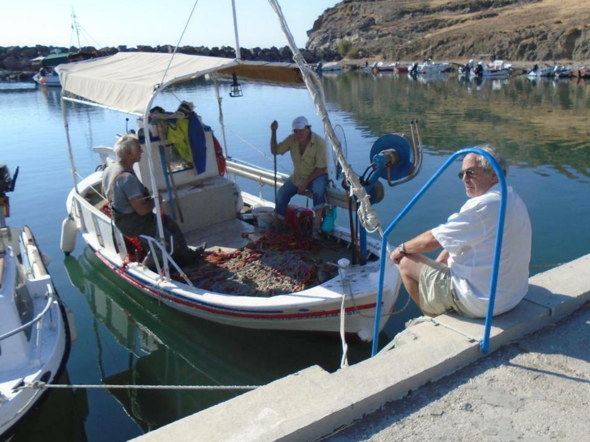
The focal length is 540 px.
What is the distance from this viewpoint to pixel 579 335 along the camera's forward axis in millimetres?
3949

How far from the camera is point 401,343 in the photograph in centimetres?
394

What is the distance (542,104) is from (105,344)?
30962 millimetres

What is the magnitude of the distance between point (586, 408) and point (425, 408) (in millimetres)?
945

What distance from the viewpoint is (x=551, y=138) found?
850 inches

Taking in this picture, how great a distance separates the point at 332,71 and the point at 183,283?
69057 millimetres

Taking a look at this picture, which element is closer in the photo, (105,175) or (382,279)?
(382,279)

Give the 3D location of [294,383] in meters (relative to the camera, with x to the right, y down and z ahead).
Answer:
(-0.01, 1.04, 3.51)

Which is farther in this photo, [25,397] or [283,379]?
[25,397]

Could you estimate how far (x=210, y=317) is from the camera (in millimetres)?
7322

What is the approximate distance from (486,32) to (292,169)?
5883cm

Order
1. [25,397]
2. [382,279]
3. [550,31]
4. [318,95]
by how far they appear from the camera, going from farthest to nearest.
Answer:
[550,31] → [318,95] → [25,397] → [382,279]

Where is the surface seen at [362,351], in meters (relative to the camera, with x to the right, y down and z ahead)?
(0.90, 1.74, 7.28)

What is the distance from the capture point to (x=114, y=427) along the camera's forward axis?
652cm

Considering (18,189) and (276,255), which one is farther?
(18,189)

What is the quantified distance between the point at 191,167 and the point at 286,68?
2.40m

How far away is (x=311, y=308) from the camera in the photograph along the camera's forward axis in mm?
6437

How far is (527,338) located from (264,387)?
1.96 meters

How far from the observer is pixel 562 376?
3.51 metres

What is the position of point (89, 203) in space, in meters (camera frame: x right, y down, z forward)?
(-3.80, -0.33, 10.15)

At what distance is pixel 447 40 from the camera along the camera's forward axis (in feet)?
232

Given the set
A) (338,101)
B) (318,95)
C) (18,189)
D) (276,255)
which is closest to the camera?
(318,95)

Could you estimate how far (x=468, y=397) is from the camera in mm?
3382
